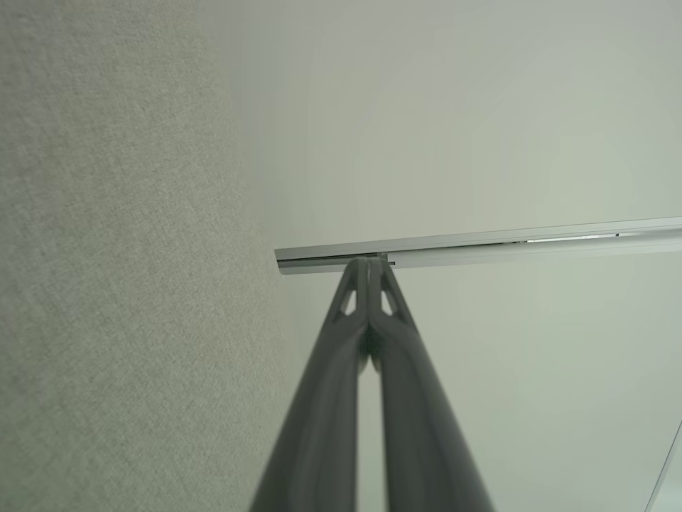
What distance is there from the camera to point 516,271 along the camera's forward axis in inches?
27.13

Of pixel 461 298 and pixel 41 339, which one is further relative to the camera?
pixel 461 298

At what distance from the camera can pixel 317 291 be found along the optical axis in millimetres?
804

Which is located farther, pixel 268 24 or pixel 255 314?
pixel 268 24

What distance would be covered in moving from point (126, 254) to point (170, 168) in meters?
0.072

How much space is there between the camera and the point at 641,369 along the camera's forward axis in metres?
0.721

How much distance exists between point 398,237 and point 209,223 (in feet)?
1.561

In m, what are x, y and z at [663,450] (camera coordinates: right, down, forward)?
(0.829, 0.507, 0.802)

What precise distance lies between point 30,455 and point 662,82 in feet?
2.754

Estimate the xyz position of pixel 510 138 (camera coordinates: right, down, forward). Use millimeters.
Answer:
(304, -212, 590)

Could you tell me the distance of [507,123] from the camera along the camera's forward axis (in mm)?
581

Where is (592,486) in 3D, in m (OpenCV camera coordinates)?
(0.696, 0.642, 0.893)

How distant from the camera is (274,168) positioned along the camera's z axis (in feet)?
2.256

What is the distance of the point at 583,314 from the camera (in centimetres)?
69.7

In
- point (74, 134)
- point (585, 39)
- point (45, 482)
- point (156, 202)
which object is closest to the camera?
point (45, 482)

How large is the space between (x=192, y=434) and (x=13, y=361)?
0.129 meters

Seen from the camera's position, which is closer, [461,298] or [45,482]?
[45,482]

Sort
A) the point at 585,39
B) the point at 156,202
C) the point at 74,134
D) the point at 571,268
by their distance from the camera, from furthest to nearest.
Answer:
the point at 571,268, the point at 585,39, the point at 156,202, the point at 74,134

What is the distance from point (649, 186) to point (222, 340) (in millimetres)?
751

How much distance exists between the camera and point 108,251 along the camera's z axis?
0.192 meters

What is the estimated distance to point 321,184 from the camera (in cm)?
68.6

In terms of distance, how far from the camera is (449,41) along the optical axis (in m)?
0.545

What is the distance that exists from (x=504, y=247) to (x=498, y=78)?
1.038 ft
